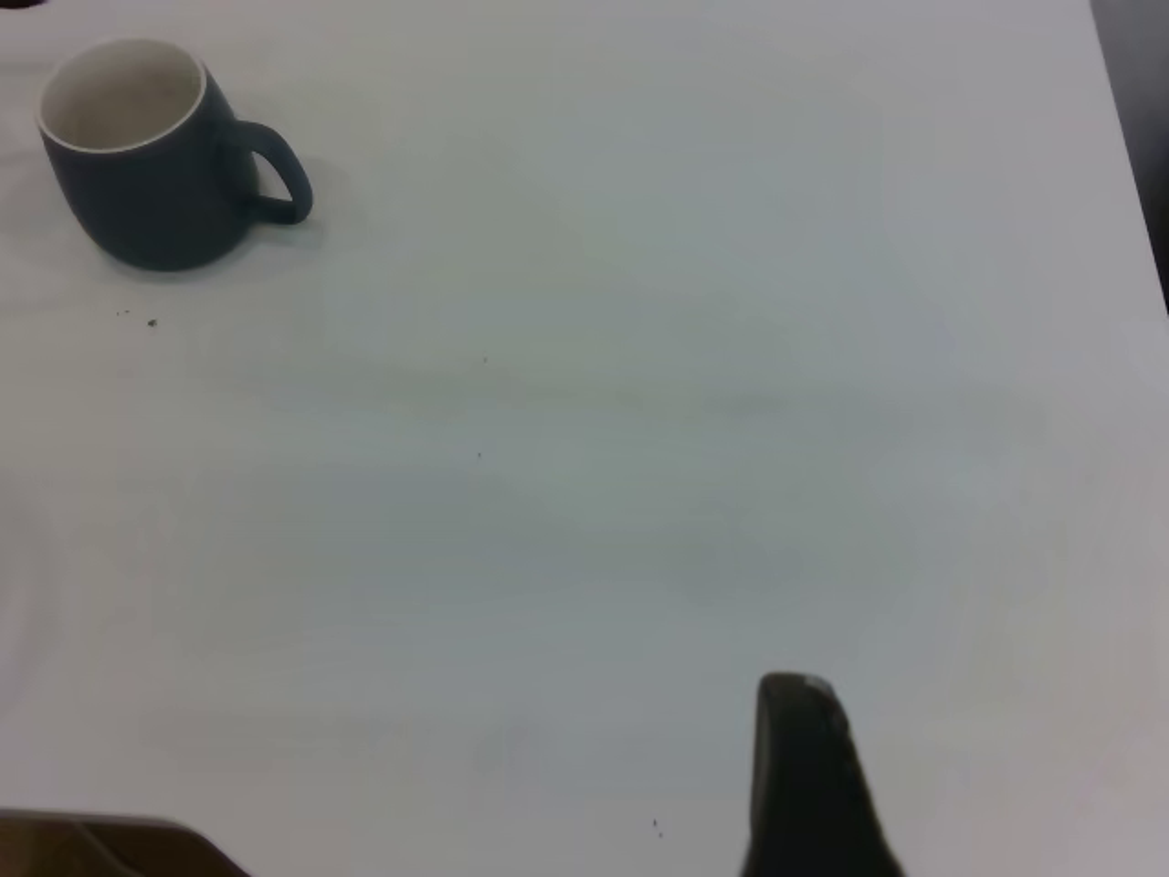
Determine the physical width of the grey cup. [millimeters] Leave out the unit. 90
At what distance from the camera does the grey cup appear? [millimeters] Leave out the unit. 521
